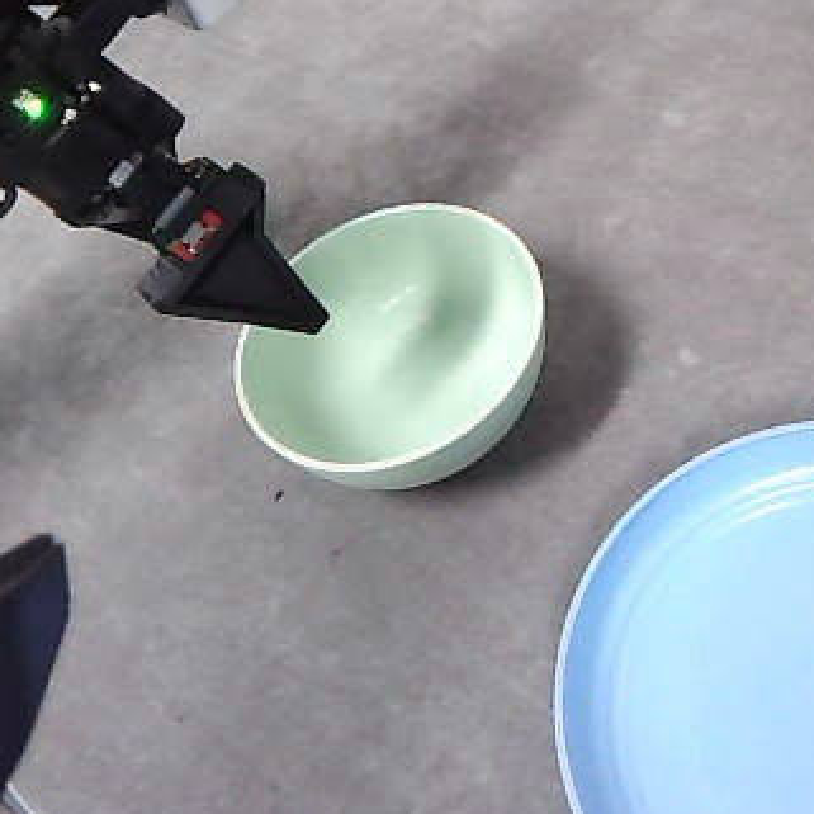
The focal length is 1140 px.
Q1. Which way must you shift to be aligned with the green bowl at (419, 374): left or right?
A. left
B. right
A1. A

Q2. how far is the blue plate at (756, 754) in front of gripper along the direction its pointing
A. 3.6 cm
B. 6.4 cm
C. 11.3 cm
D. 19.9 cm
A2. D

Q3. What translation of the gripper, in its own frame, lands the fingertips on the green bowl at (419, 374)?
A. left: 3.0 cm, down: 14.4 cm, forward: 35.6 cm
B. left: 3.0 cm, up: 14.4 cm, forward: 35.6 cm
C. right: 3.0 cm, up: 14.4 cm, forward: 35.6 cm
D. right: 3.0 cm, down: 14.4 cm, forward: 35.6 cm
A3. A

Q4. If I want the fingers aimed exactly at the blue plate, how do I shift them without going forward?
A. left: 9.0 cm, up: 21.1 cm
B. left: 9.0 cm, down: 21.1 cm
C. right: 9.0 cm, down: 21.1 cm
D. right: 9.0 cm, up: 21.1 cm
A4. C

